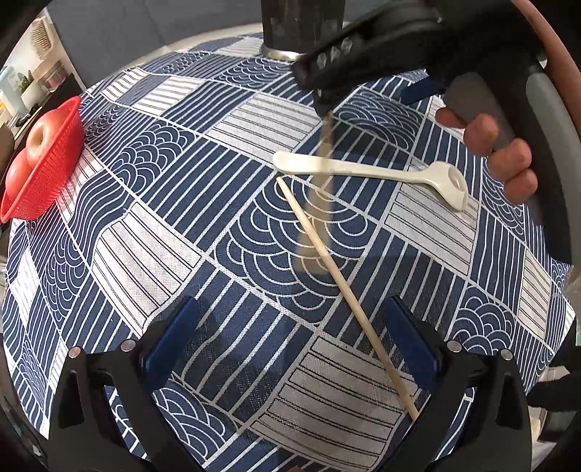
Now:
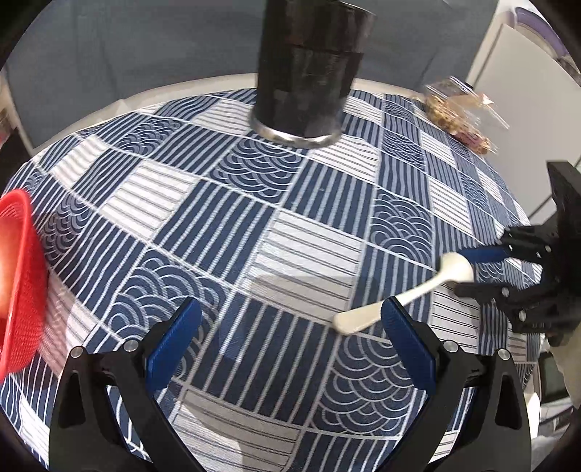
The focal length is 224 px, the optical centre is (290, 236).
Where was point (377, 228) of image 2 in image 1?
[347, 109]
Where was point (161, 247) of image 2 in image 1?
[164, 118]
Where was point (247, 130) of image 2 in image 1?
[256, 53]
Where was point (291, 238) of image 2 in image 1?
[259, 108]
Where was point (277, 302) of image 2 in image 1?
[228, 144]
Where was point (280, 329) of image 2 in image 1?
[223, 161]
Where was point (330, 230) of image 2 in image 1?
[297, 104]
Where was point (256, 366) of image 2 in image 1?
[192, 185]
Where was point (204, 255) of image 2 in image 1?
[191, 118]
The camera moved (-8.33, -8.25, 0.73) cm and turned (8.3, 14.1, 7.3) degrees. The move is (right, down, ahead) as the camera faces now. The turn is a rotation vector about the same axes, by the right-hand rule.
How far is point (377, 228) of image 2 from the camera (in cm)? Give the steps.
Match in image 1: (347, 109)
Lens distortion: too large to triangulate
Depth by eye ≈ 18.5 cm
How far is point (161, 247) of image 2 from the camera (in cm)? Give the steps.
Match in image 1: (164, 118)
Lens distortion: too large to triangulate
Depth by eye ≈ 14.4 cm
